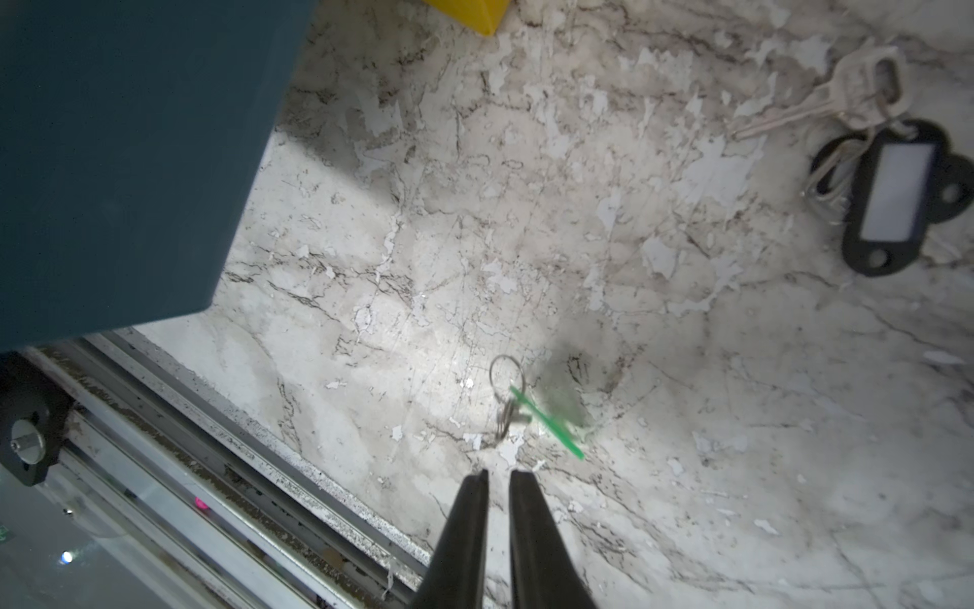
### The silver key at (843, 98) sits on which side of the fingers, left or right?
Right

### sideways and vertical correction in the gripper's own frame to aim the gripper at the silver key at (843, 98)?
Right by 5.0 inches, then up by 3.7 inches

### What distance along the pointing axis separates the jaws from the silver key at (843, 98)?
~3.1 inches

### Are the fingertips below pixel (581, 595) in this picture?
No

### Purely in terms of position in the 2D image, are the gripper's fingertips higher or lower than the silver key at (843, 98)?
Lower

